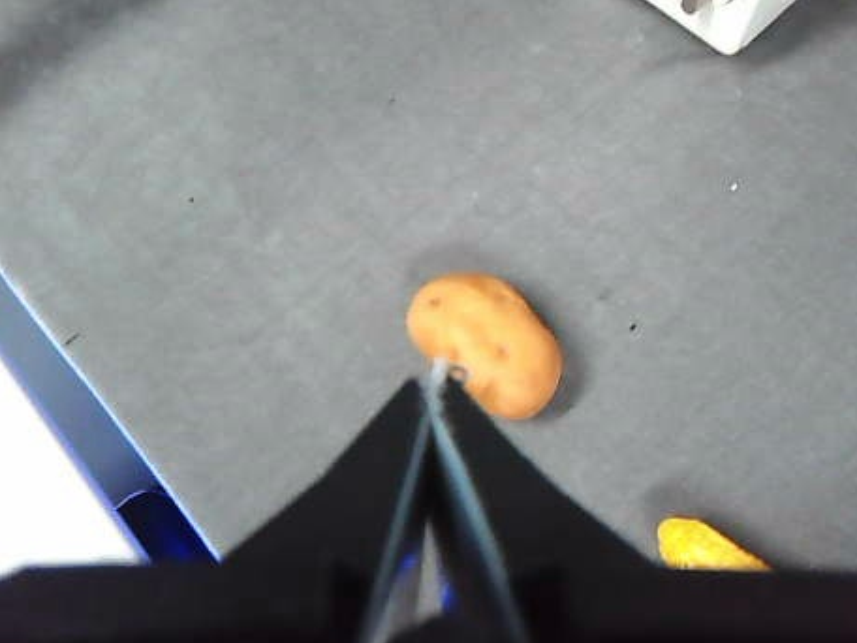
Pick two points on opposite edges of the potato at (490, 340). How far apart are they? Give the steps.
True span ~ 9.0 cm
Edge pixels: (427, 285), (554, 396)
Span in pixels = sqrt((554 - 427)**2 + (396 - 285)**2) = 169 px
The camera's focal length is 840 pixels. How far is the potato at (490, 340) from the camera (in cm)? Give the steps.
Depth = focal length * true span / span in pixels = 840 * 9.0 / 169 = 44.7 cm
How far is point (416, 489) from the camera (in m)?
0.10
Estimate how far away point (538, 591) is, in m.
0.07
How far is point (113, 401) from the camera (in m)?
0.48
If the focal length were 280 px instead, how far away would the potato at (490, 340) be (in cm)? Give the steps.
Depth = focal length * true span / span in pixels = 280 * 9.0 / 169 = 14.9 cm
